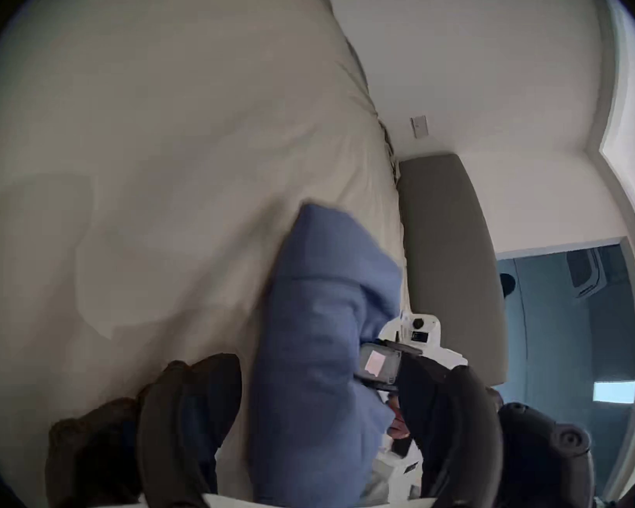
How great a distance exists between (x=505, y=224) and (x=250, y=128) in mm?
1431

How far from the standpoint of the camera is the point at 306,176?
7.46 inches

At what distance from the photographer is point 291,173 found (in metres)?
0.167

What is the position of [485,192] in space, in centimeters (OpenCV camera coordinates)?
(107.9, -40.4, 112.4)

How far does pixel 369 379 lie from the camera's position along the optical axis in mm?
166

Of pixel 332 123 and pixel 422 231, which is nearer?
pixel 332 123

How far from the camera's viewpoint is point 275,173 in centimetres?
14.7

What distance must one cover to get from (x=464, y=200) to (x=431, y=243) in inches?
14.87

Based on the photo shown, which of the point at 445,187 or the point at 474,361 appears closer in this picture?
the point at 474,361

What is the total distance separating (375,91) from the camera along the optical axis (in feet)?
3.478

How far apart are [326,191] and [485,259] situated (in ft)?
3.562

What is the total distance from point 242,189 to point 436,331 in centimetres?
26.2

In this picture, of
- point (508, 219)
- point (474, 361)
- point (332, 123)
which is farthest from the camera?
point (508, 219)

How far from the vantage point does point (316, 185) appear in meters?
0.208

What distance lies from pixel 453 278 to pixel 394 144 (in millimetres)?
1017

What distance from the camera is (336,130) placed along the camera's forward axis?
11.43 inches

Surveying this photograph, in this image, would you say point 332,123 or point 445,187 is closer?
point 332,123

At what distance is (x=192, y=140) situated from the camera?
8.7 cm

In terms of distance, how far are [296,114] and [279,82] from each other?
36mm

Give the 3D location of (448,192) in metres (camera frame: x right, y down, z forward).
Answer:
(0.808, -0.384, 1.183)

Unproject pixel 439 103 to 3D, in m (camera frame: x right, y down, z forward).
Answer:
(0.751, -0.945, 1.030)

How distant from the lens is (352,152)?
0.351 m

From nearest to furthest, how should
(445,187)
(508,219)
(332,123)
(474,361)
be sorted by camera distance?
1. (332,123)
2. (474,361)
3. (508,219)
4. (445,187)
